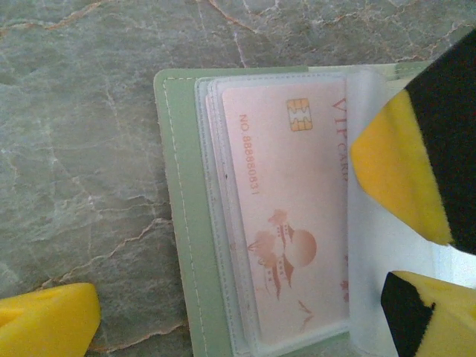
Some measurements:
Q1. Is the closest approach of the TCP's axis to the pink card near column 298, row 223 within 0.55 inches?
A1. No

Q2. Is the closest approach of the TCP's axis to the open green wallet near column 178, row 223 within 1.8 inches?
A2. Yes

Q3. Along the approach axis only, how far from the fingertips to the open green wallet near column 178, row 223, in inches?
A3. Around 0.5 inches

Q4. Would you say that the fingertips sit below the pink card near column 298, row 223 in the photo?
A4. Yes

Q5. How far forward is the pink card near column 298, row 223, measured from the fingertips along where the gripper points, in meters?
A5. Around 0.016 meters

